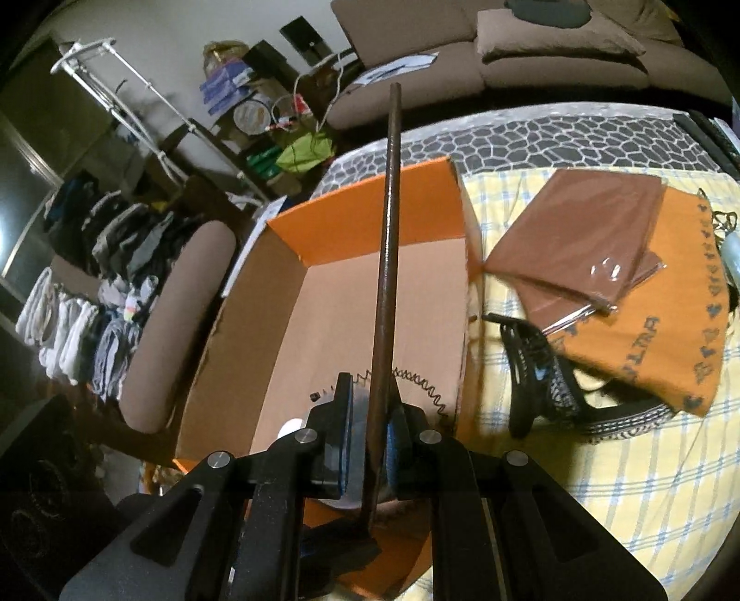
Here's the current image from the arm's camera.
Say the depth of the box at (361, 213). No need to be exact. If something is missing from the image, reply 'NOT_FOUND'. The depth is 0.28 meters.
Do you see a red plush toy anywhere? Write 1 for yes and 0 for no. 0
